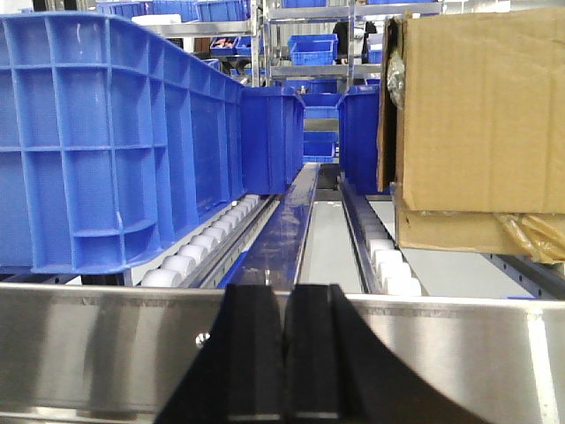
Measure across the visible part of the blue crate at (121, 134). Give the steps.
Actual size ≈ 15.9 cm
Edges: (121, 18), (121, 270)
Size in the image = 270 − 18 = 252 px
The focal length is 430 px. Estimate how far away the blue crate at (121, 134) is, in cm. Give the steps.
Distance = focal length × actual size ÷ size in the image = 430 × 15.9 ÷ 252 = 27.1 cm
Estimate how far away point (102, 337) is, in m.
0.218
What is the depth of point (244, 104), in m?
0.675
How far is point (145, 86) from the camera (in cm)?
30.4
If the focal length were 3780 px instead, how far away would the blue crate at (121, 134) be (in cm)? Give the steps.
Distance = focal length × actual size ÷ size in the image = 3780 × 15.9 ÷ 252 = 238.5 cm
